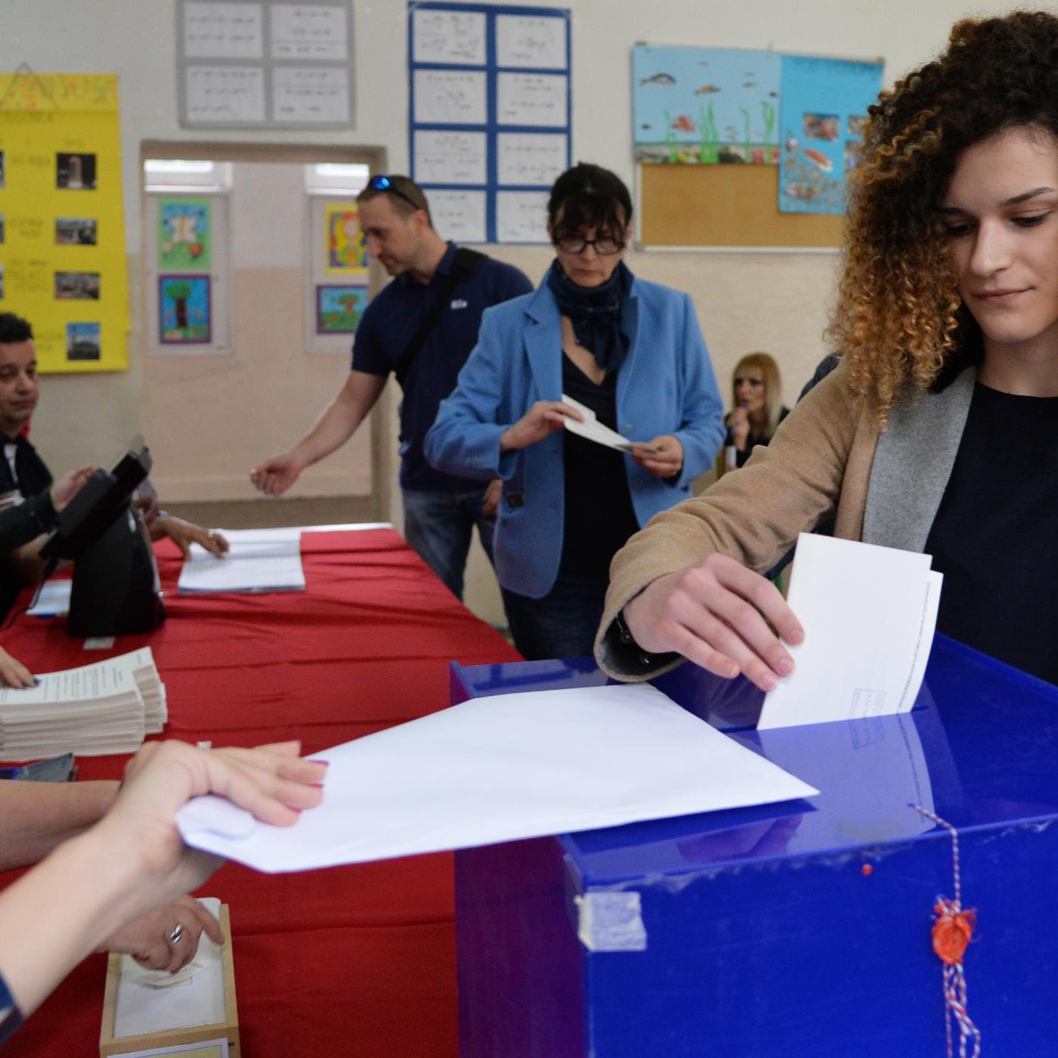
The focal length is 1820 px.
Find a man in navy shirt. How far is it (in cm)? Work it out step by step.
Location: (419, 373)
Edge pixels: (412, 183), (447, 586)
Apparent size = √((447 - 412)² + (586 - 183)²) = 405 px
Real size ≈ 106.8 cm
Depth = focal length × real size / apparent size = 1820 × 106.8 / 405 = 479.9 cm
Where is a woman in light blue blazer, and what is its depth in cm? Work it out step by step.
Location: (607, 378)
Edge pixels: (544, 654), (611, 176)
Apparent size = √((611 - 544)² + (654 - 176)²) = 483 px
Real size ≈ 102.9 cm
Depth = focal length × real size / apparent size = 1820 × 102.9 / 483 = 387.7 cm
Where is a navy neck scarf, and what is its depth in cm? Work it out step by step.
Location: (595, 312)
Edge pixels: (557, 261), (620, 365)
Apparent size = √((620 - 557)² + (365 - 261)²) = 122 px
Real size ≈ 26.3 cm
Depth = focal length × real size / apparent size = 1820 × 26.3 / 122 = 392.3 cm
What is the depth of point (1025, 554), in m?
2.464
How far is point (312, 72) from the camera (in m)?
5.811
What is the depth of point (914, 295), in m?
2.554
